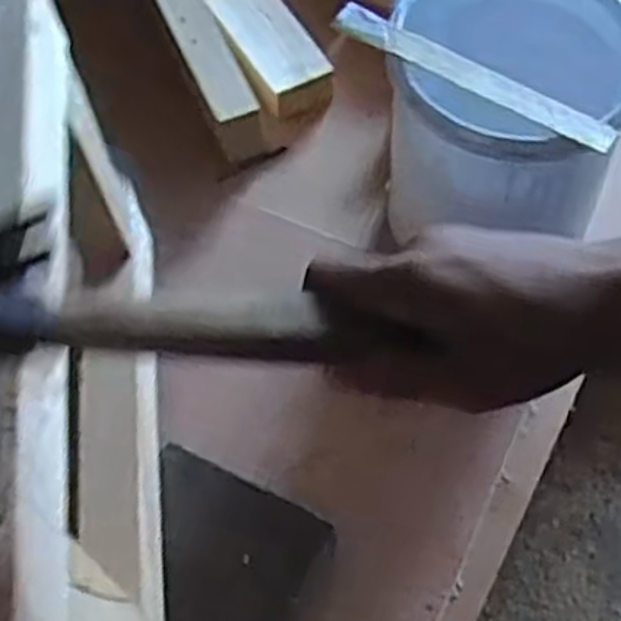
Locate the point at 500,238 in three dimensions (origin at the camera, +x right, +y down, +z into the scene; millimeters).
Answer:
(82, -31, 400)

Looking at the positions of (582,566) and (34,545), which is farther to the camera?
(582,566)

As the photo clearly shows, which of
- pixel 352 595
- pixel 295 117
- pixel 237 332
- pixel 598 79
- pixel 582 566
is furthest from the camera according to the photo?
pixel 582 566

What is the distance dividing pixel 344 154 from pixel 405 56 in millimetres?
209

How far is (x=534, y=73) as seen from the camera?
75.4 centimetres

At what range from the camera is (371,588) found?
64.2 cm

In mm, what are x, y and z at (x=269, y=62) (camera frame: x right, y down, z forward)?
(-35, -224, 870)

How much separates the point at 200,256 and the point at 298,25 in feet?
0.842

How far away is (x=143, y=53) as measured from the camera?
1.385 meters

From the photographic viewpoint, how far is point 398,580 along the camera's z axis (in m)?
0.645

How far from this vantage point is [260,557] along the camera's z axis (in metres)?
0.637

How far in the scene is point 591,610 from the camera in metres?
1.402

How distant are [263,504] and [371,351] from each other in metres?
0.299

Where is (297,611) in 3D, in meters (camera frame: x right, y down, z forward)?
(-0.009, 0.204, 0.630)

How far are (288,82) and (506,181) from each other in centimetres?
29.6

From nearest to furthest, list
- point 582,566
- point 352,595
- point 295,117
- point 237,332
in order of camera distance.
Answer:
point 237,332 → point 352,595 → point 295,117 → point 582,566

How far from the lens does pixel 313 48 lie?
2.837 ft

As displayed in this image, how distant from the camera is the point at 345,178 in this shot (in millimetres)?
830

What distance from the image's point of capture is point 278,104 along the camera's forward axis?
85.4cm

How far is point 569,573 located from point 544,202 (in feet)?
3.211

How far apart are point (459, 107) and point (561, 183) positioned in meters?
0.085

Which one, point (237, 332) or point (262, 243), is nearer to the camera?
point (237, 332)
